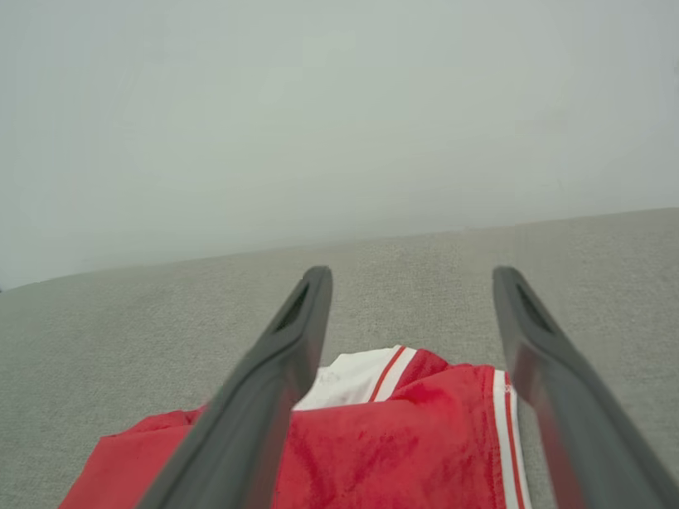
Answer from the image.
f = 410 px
Q: Given 0.8 m, is the point at (563,62) nearer the camera than that? Write 1 for yes and 0 for no.
A: 1
Q: Given 1 m, is the point at (478,49) nearer the camera than that? Write 1 for yes and 0 for no.
A: 1
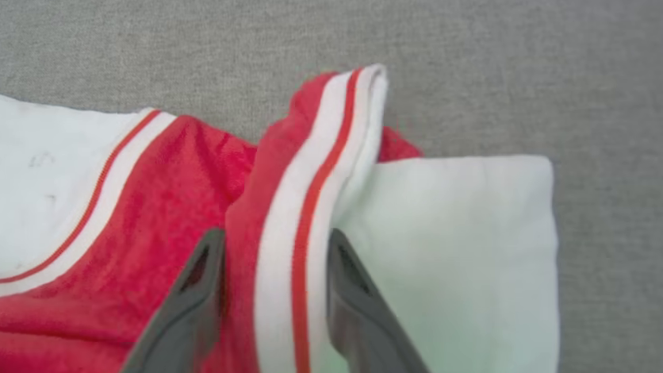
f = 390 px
Q: Given 0.17 m, is the point at (75,273) nearer the camera than that? Write 1 for yes and 0 for no.
A: 1
Q: Given 0.1 m, is the point at (104,50) nearer the camera than that? Write 1 for yes and 0 for no.
A: 0
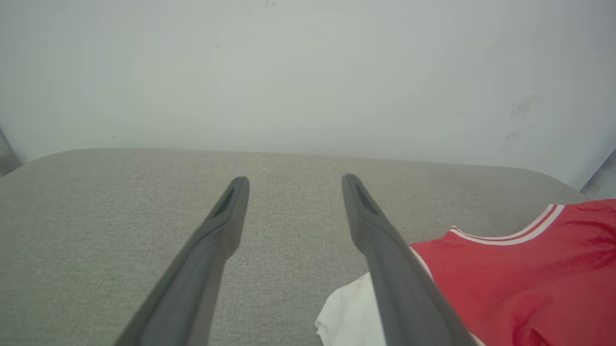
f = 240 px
Q: Given 0.1 m, is the point at (348,302) nearer the camera than that? Write 1 for yes and 0 for no.
A: 0
Q: Given 1 m, is the point at (380,67) nearer the camera than that? Write 1 for yes and 0 for no.
A: 1
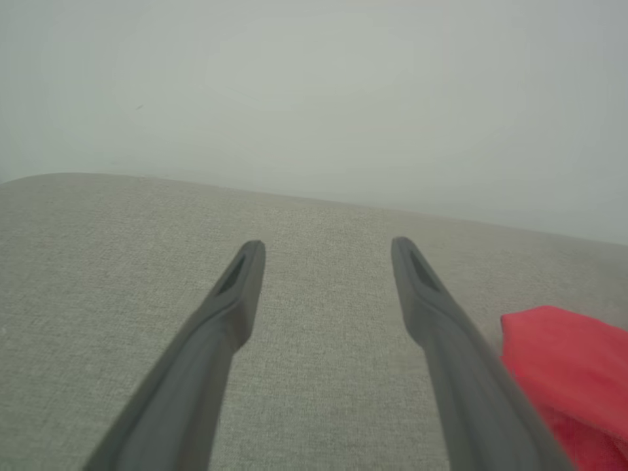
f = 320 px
Q: Given 0.44 m, is the point at (274,249) nearer the camera than that? Write 1 for yes and 0 for no.
A: 1
Q: Given 0.4 m, is the point at (284,420) nearer the camera than that? Write 1 for yes and 0 for no.
A: 1
